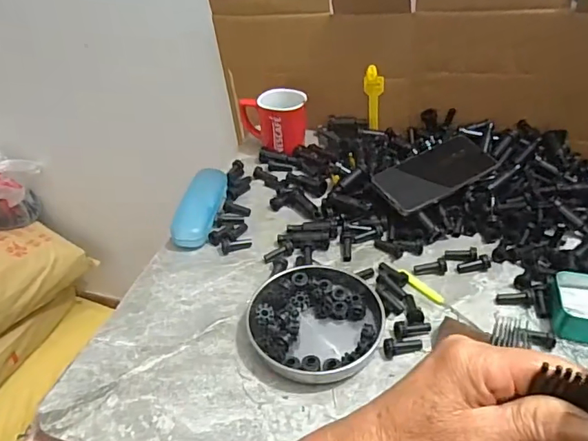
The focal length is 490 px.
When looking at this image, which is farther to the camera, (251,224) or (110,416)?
(251,224)

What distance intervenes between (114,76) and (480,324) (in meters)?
1.297

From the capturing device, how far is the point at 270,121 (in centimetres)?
77.7

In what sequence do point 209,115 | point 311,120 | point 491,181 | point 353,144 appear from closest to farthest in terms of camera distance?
point 491,181 → point 353,144 → point 311,120 → point 209,115

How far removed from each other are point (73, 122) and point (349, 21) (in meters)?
1.032

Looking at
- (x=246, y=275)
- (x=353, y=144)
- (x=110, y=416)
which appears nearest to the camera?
(x=110, y=416)

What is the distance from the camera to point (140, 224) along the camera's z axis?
1584 millimetres

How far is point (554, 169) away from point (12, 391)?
122.9cm

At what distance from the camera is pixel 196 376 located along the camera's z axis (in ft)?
1.590

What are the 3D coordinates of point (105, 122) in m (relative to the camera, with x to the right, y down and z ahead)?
(-0.568, -0.295, 1.483)

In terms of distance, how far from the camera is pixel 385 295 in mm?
550

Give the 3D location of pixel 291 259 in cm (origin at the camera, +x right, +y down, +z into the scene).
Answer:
(-0.3, 4.8, 60.4)

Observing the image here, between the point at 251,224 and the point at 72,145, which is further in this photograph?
the point at 72,145

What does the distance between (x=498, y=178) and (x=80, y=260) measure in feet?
3.310

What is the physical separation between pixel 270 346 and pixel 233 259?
0.154 metres

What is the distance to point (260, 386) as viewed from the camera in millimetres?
477

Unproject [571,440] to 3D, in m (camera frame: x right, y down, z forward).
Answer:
(0.126, 0.100, 0.223)

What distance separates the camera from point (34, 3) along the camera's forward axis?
1281 mm

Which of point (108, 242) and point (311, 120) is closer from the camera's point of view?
point (311, 120)

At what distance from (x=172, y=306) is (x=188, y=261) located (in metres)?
0.075

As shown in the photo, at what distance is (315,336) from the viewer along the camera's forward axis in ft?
1.777

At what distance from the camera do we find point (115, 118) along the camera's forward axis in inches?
58.74

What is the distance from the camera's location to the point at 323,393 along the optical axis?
18.37 inches
